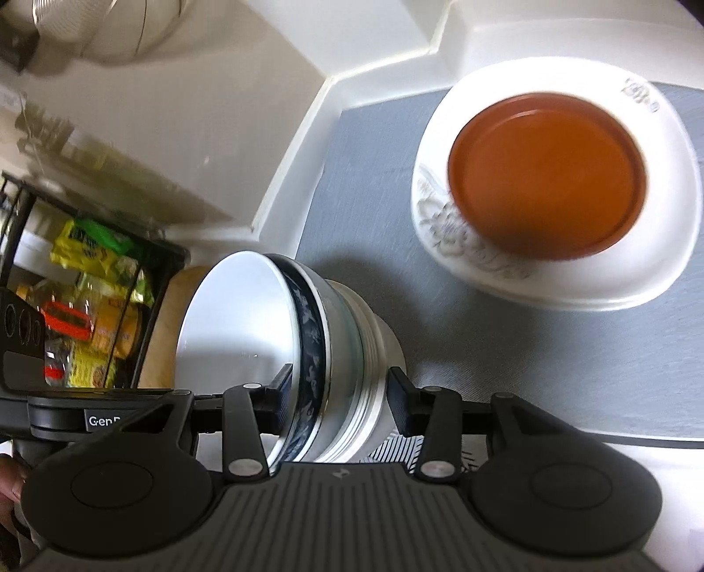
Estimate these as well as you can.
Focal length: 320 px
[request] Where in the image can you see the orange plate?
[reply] <548, 176>
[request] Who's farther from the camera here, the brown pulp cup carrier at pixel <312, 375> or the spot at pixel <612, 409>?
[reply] not visible
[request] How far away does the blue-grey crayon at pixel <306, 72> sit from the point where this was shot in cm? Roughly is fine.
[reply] not in view
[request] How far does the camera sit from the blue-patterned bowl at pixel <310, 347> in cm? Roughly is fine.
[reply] roughly 12 cm
